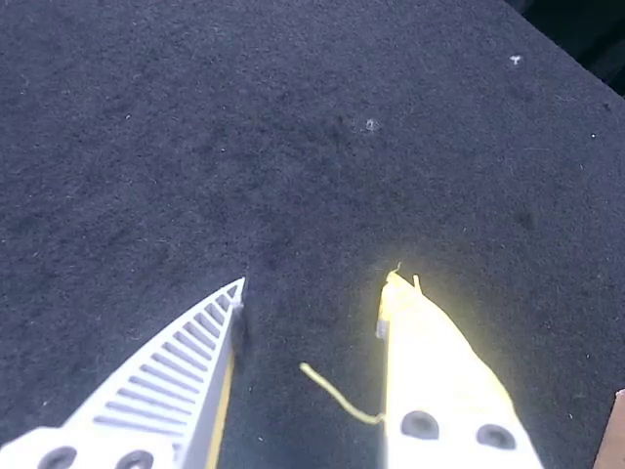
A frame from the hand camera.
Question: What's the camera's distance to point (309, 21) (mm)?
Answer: 274 millimeters

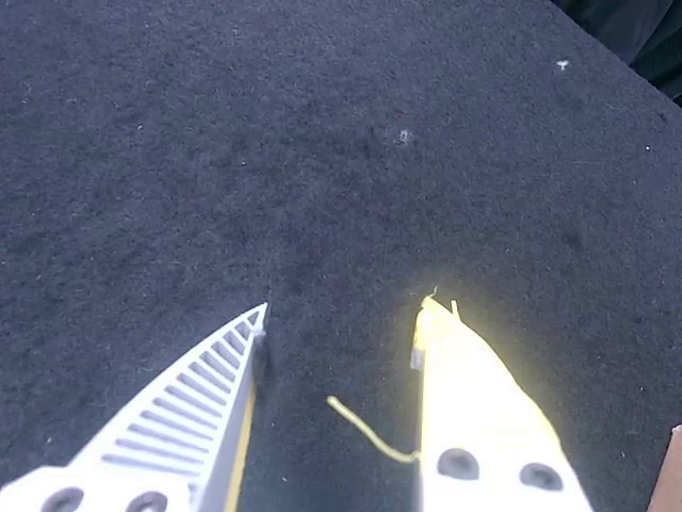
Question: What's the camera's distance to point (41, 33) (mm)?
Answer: 213 millimeters

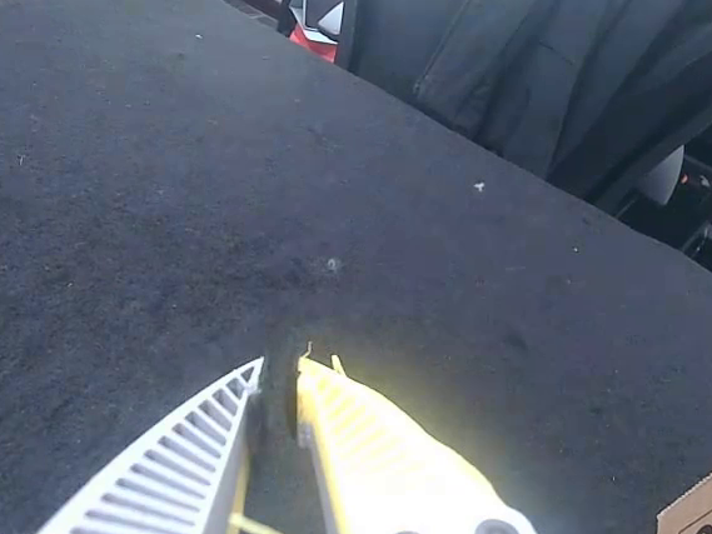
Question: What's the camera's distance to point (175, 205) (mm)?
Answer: 270 millimeters

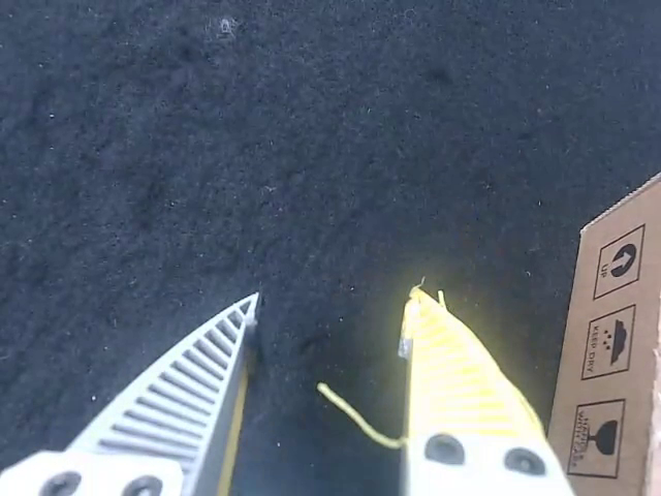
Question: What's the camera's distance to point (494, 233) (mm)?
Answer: 197 millimeters

